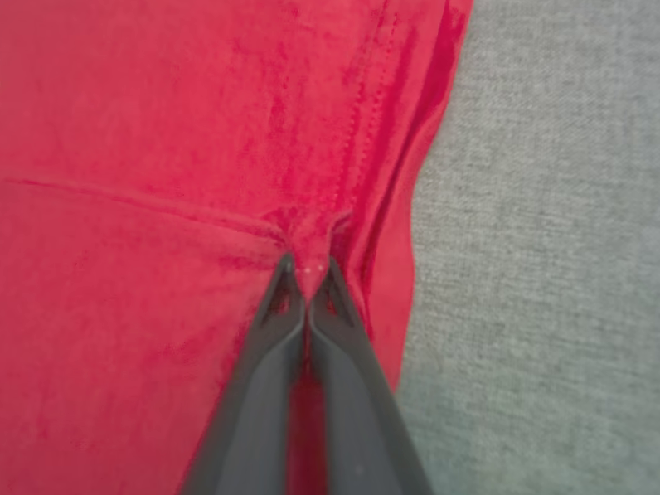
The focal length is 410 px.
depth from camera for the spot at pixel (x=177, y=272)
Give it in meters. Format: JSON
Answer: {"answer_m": 0.104}
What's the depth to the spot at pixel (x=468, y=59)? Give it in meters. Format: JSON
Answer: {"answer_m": 0.112}
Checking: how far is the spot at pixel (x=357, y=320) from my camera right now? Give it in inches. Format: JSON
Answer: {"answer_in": 3.2}
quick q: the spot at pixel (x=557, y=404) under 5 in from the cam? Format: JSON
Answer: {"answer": true}
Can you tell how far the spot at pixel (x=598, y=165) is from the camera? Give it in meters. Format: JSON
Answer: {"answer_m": 0.100}
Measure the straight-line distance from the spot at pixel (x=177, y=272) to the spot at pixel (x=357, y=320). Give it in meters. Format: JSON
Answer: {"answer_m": 0.051}
